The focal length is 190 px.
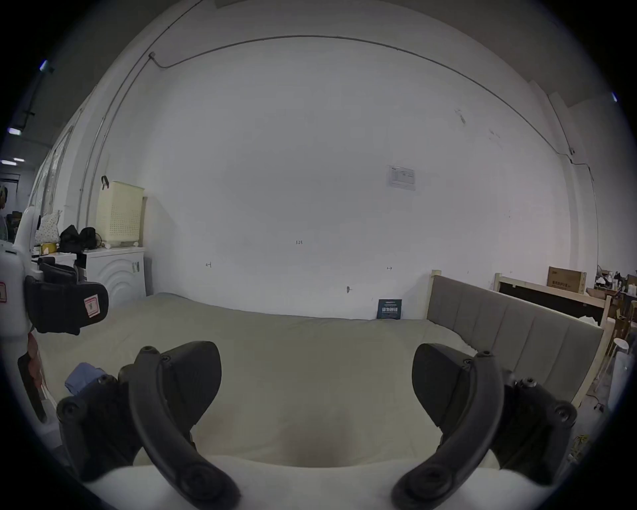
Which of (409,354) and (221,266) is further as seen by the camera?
(221,266)

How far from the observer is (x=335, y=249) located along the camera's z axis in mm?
1193

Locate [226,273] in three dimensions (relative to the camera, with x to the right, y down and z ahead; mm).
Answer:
(-630, 121, 1188)

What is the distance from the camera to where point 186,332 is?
0.706 metres

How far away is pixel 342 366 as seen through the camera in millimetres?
640

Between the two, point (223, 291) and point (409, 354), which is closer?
point (409, 354)

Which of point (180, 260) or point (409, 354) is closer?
point (409, 354)

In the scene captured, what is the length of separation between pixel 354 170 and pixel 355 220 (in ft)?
1.143

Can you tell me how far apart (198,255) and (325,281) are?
0.921 metres

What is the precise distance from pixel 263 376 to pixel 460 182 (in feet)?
5.903

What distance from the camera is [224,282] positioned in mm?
1192

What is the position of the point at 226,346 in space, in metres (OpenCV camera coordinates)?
(-0.388, 0.385, 0.678)

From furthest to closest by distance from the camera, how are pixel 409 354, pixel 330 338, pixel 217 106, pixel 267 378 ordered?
pixel 217 106, pixel 330 338, pixel 409 354, pixel 267 378

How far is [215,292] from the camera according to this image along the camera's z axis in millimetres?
1194

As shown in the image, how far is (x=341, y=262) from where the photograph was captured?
1.199 m

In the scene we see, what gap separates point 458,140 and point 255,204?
178.2 centimetres

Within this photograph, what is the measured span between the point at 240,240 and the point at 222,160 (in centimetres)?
61.3

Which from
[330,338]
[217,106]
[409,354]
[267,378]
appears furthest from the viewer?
[217,106]

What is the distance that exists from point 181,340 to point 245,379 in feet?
1.240

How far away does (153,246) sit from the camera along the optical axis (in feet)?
3.844

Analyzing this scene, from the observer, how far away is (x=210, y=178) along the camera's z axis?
3.756 ft

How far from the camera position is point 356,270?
3.949 ft

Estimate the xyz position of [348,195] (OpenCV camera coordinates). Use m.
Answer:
(0.197, -0.389, 1.175)
